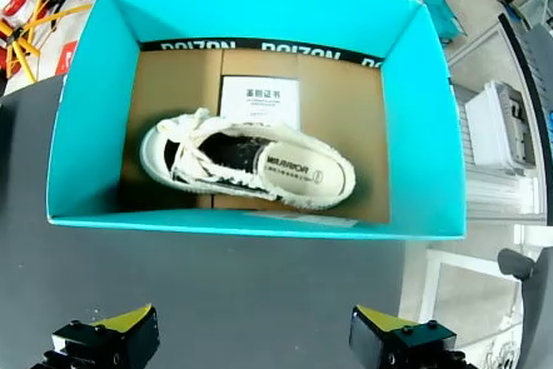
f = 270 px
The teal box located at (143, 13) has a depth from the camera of 0.25 m.
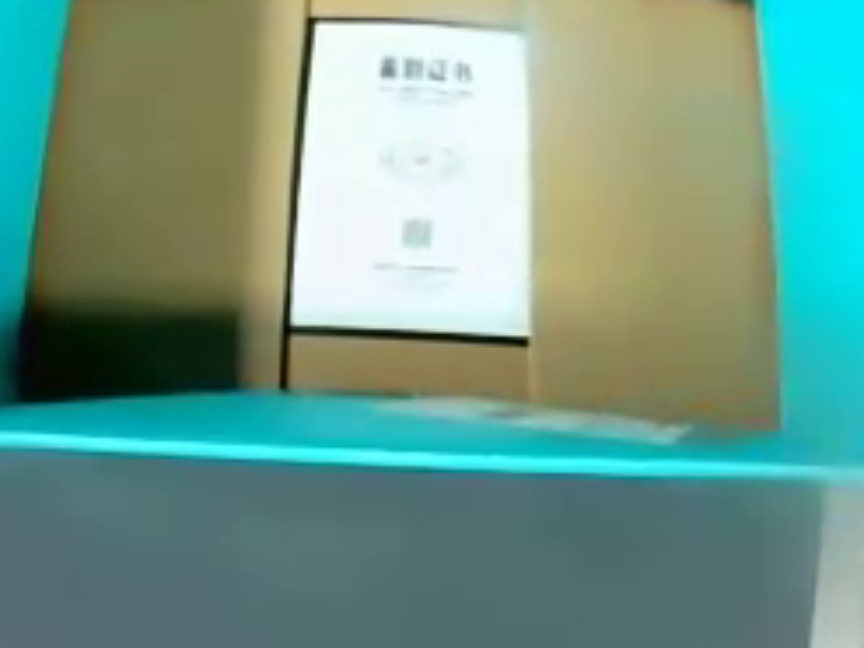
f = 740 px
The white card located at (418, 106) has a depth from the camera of 0.35 m.
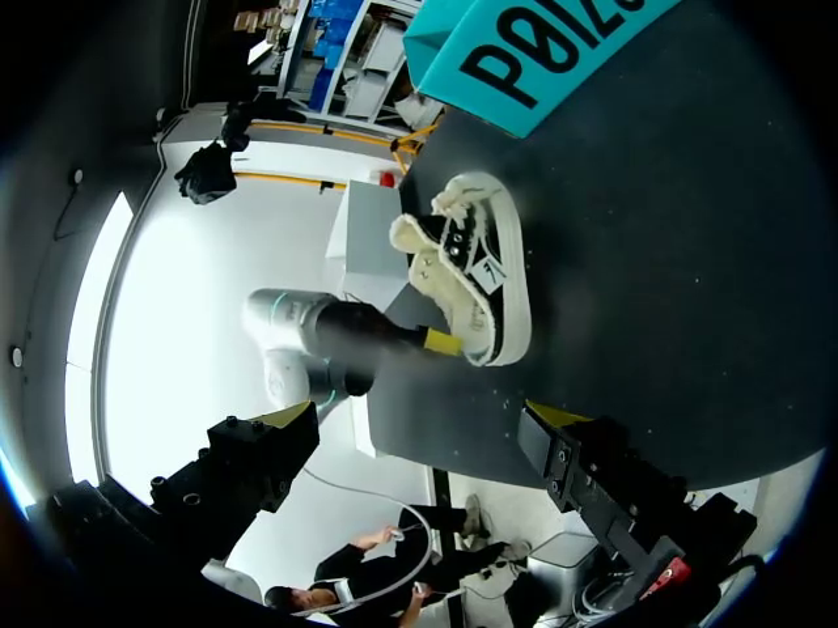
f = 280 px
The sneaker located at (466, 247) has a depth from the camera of 0.29 m.
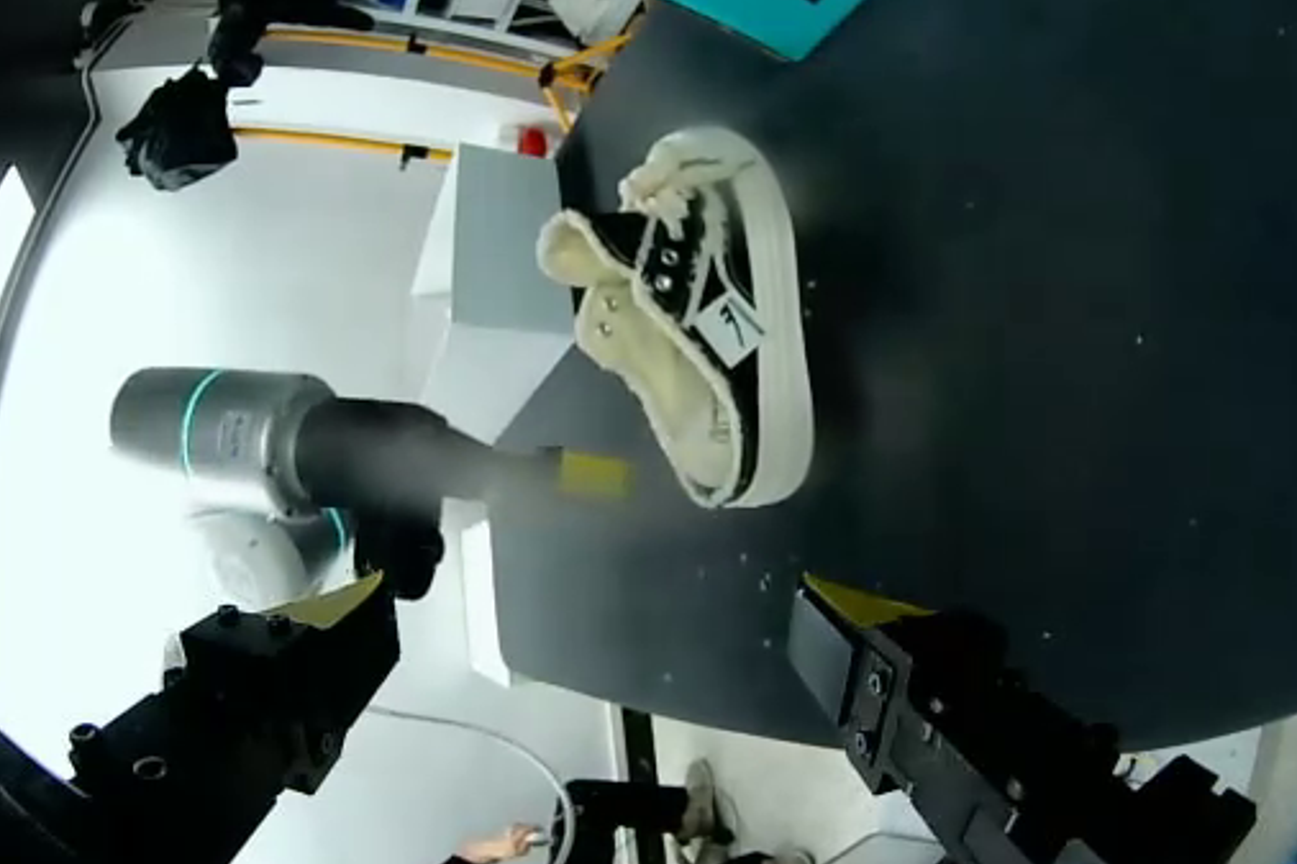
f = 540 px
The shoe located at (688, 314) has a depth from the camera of 0.28 m.
